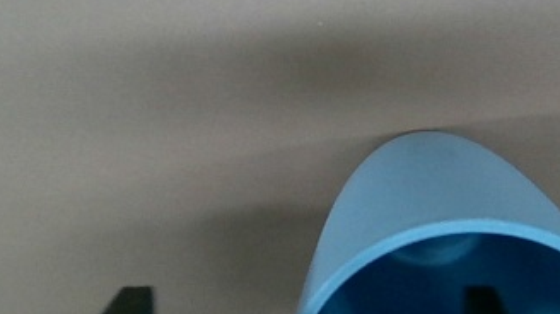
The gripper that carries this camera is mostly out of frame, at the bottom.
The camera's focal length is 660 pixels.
<question>The cup located at (439, 209): lateral and vertical shift needed to align the TCP?</question>
<answer>1.2 inches to the right and 1.2 inches up</answer>
